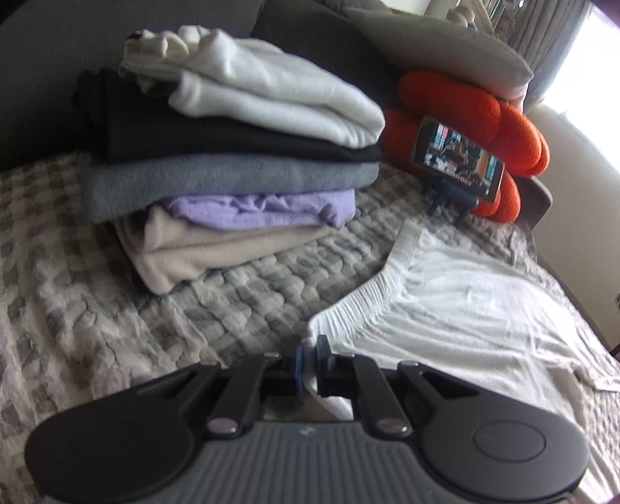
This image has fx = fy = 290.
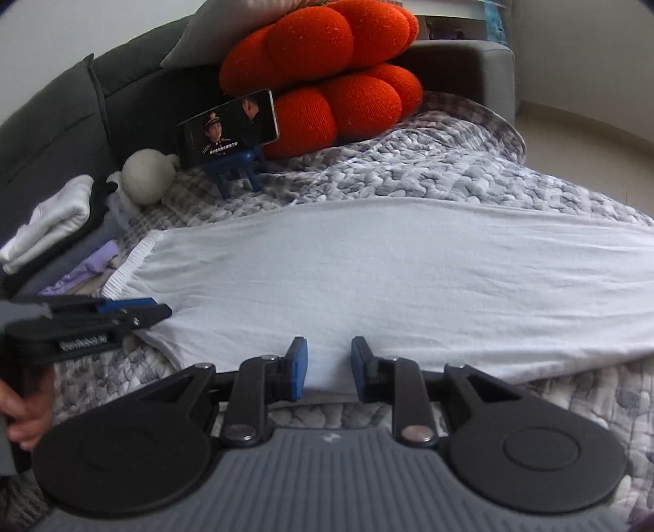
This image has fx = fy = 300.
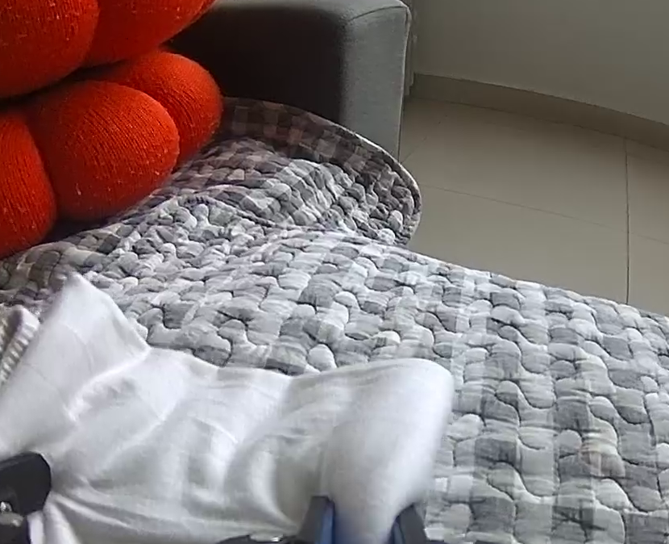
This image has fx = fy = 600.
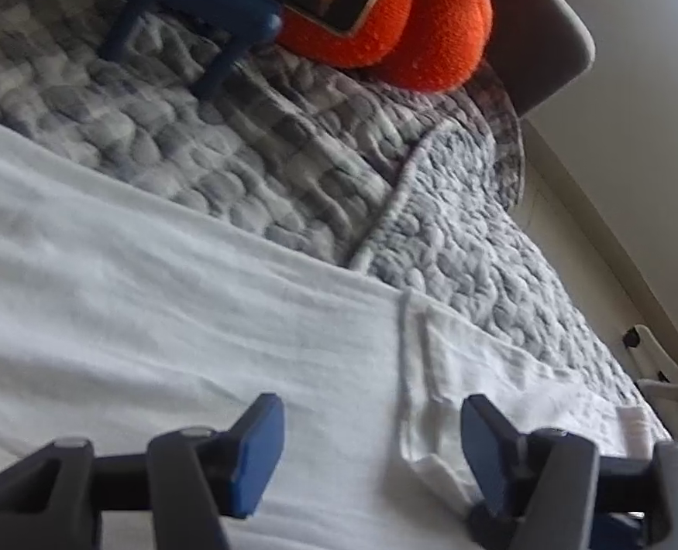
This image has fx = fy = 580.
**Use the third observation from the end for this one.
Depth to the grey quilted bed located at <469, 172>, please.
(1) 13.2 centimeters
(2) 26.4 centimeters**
2

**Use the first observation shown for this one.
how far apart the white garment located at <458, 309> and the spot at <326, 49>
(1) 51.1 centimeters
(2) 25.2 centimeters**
1

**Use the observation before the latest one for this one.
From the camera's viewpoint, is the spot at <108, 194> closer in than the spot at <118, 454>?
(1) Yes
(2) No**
2

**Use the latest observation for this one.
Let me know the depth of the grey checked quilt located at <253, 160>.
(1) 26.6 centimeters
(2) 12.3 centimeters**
1

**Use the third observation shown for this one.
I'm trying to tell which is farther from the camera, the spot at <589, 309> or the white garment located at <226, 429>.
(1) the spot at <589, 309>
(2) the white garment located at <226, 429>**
1

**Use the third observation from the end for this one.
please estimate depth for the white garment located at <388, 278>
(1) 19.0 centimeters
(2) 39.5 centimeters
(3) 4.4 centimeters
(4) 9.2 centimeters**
1

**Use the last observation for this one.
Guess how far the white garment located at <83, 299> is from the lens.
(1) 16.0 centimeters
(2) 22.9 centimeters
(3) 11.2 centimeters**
1

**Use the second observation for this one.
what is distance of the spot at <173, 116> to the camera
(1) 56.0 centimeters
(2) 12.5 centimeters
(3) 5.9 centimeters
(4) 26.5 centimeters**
1

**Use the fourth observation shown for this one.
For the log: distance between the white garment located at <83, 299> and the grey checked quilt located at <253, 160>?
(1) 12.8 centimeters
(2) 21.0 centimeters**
1

